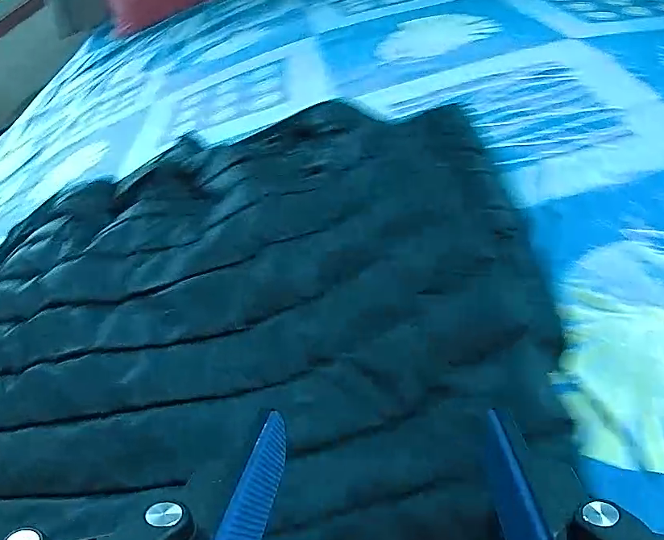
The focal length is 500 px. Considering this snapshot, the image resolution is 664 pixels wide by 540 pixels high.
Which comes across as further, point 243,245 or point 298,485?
point 243,245

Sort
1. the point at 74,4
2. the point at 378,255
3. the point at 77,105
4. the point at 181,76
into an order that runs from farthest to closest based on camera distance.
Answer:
1. the point at 74,4
2. the point at 77,105
3. the point at 181,76
4. the point at 378,255

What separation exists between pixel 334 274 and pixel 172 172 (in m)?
0.172

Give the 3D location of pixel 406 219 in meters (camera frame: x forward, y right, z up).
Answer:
(0.247, 0.037, 0.025)

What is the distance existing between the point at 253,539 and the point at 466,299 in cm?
15.0

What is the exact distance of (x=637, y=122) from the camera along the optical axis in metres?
0.292

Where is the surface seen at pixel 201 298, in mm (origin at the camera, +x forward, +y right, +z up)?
(243, -65, -14)

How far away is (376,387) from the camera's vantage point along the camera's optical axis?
0.628 feet

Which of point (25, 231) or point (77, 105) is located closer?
point (25, 231)

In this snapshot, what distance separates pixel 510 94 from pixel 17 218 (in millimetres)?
563

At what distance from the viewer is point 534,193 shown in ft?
0.900

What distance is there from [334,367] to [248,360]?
0.129ft

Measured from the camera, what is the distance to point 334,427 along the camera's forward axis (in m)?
0.184

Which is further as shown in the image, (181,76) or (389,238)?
(181,76)

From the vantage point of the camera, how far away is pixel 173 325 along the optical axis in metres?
0.234

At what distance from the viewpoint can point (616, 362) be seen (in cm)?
18.6

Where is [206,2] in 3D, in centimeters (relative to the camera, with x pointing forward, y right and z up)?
(120.7, -36.0, 74.0)

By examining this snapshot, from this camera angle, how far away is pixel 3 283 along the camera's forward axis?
281mm

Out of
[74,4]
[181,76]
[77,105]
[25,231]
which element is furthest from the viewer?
[74,4]

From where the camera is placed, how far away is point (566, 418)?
168 millimetres

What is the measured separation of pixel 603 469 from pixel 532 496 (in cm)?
11.3

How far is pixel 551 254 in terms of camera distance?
0.784 feet

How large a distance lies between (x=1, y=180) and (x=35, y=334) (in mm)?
640
